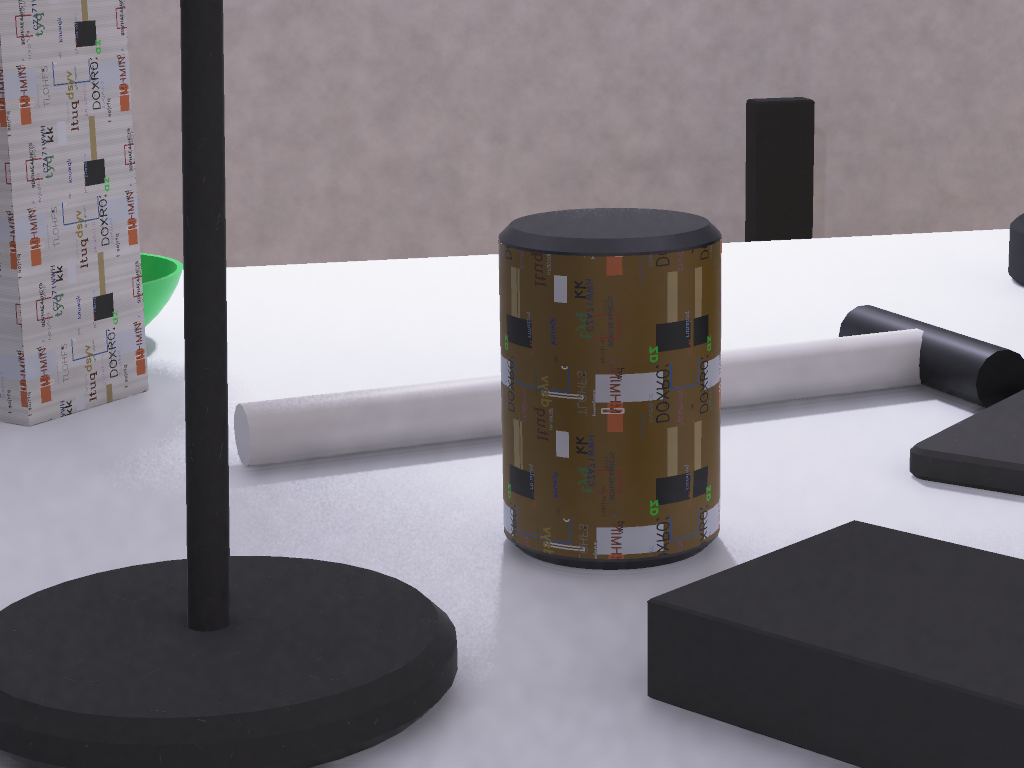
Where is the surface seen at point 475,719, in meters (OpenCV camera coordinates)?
(-0.010, 0.090, 0.552)

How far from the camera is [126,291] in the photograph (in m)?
0.912

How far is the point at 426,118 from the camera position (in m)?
4.004

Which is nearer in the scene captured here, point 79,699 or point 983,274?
point 79,699

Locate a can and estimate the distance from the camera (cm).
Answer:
(611, 385), 65.4 cm

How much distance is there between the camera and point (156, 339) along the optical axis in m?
1.043

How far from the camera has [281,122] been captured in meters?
3.985

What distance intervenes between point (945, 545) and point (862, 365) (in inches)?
11.70

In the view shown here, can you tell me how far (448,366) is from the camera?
97.1 centimetres

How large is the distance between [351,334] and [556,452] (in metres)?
0.397

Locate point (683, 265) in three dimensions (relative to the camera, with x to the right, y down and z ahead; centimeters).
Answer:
(5.5, -3.8, 65.2)

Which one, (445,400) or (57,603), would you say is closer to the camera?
(57,603)

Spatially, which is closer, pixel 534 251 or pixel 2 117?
pixel 534 251

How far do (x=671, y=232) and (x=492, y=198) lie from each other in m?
3.410

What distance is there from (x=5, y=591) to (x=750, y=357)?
0.347m

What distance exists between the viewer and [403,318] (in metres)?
1.084

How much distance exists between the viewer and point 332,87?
397.7cm

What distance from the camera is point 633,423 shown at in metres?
0.657
